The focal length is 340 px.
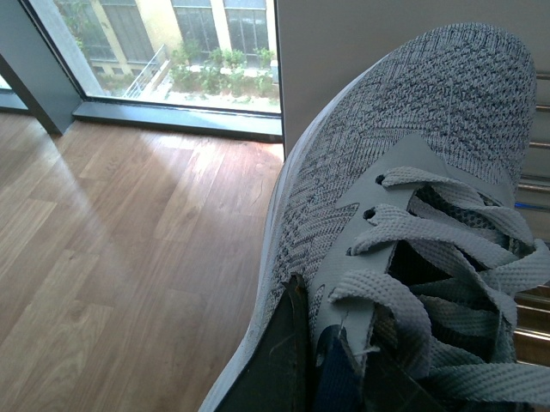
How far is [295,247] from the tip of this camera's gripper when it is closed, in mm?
11

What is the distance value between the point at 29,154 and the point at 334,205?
140.2 centimetres

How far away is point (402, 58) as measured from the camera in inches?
5.40

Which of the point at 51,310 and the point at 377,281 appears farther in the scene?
the point at 51,310

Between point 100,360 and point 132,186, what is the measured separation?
50.5 cm

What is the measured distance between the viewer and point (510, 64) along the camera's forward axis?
0.13 m

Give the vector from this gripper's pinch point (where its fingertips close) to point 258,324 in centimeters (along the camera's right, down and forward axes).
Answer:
(-1.4, 1.4, 0.5)

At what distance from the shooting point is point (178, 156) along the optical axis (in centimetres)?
111.1

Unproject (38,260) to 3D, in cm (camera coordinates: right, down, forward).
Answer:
(-62.2, 13.0, 89.3)

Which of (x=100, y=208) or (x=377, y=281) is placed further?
(x=100, y=208)

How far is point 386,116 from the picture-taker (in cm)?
12.2

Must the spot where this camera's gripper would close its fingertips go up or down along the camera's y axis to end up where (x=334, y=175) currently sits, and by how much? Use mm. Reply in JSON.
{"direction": "up", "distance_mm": 33}

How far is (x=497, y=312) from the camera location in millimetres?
84

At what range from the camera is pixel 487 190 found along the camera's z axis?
4.34 inches

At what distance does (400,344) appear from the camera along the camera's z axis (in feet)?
0.24

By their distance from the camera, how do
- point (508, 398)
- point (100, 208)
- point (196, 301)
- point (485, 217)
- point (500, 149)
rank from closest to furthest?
point (508, 398) < point (485, 217) < point (500, 149) < point (196, 301) < point (100, 208)

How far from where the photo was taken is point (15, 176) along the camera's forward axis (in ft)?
3.65

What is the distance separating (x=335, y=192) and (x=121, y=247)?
89.9 centimetres

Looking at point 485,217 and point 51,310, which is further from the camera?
point 51,310

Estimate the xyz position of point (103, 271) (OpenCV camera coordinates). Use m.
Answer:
(-0.429, 0.152, 0.855)

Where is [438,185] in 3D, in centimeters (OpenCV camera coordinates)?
(4.6, -0.7, 9.5)

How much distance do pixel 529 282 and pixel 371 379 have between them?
0.05 metres

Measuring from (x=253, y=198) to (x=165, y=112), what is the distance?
559mm

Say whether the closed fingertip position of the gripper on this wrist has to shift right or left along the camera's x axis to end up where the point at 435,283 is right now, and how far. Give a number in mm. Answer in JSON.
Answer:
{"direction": "right", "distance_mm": 35}

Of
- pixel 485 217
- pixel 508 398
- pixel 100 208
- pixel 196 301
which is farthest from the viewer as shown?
pixel 100 208

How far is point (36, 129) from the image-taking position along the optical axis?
1.27 metres

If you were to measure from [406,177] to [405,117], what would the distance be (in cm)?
3.5
